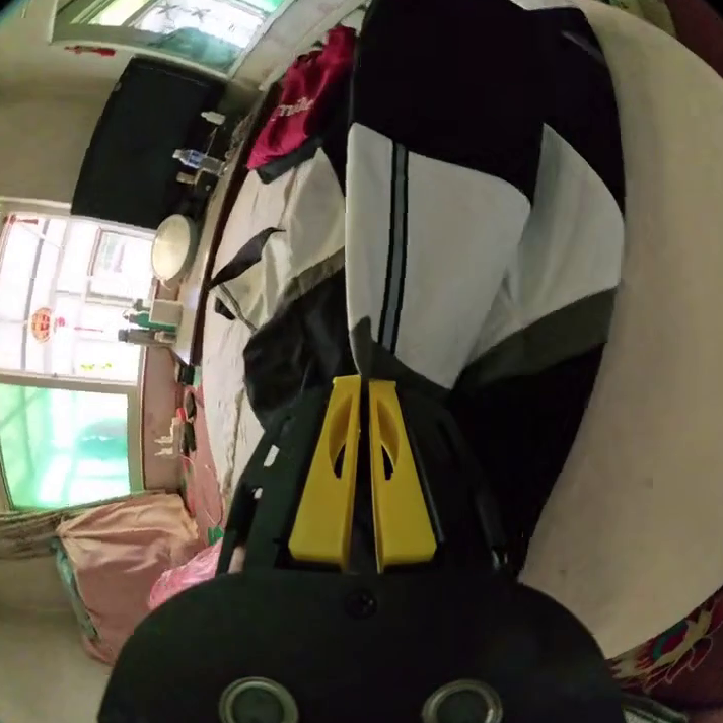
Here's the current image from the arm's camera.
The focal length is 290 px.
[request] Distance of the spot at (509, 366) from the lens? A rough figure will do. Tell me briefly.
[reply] Depth: 19 centimetres.
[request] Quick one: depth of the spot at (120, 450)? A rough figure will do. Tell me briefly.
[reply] Roughly 141 centimetres.
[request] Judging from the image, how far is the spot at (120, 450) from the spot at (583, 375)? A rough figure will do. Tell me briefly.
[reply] 222 centimetres
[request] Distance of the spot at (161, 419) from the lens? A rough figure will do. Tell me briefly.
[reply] Somewhere near 144 centimetres.
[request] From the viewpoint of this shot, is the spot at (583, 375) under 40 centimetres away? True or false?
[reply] true
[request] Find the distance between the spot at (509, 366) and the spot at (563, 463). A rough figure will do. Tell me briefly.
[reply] About 9 centimetres, straight-line.
